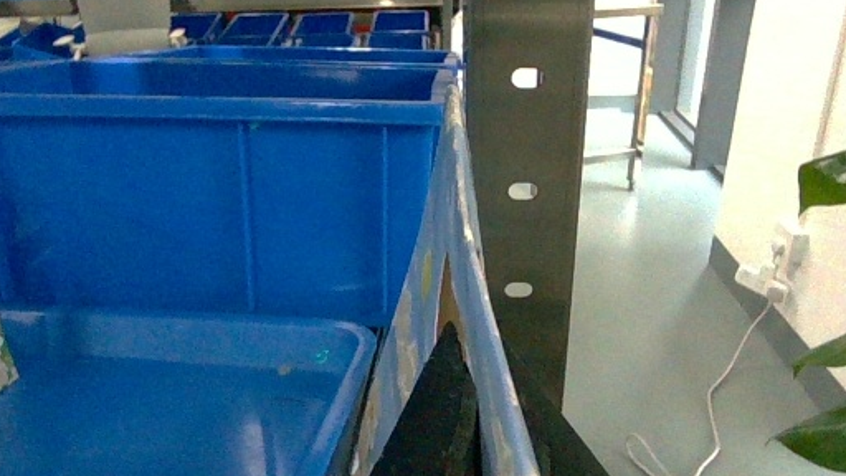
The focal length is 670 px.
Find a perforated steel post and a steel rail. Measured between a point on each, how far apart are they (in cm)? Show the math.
Perforated steel post: pixel (529, 28), depth: about 25.4 cm
Steel rail: pixel (532, 109), depth: about 26.4 cm
Offset in the image plane: about 3.0 cm
Depth offset = 26.4 - 25.4 = 1.0 cm
Straight-line distance = sqrt(offset in the image plane^2 + depth offset^2) = sqrt(3.0^2 + 1.0^2) = 3.2 cm
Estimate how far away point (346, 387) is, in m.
0.394
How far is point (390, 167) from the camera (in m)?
0.454
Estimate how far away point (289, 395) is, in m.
0.431
